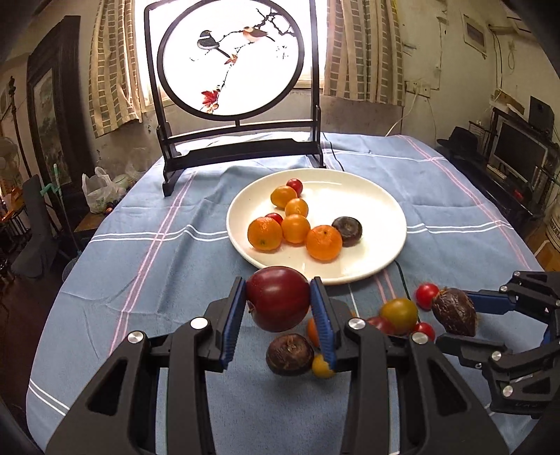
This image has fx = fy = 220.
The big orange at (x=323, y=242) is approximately 1.7 inches in width.
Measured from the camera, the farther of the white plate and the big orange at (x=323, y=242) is the white plate.
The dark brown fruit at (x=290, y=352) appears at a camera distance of 6.5 inches.
